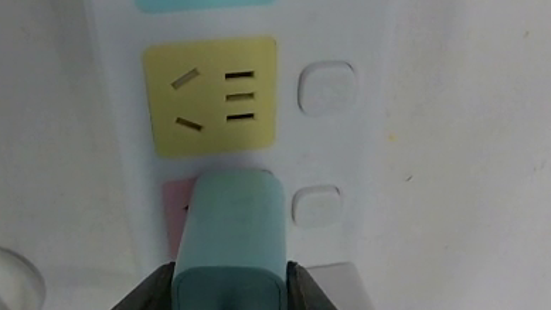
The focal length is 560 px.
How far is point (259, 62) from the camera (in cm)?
16.2
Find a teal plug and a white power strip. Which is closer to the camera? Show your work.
Teal plug: pixel (231, 262), depth ≈ 13.1 cm
White power strip: pixel (329, 17), depth ≈ 16.1 cm
Compare the depths: 13.1 < 16.1
Answer: teal plug
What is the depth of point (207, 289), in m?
0.12
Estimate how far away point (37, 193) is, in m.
0.19
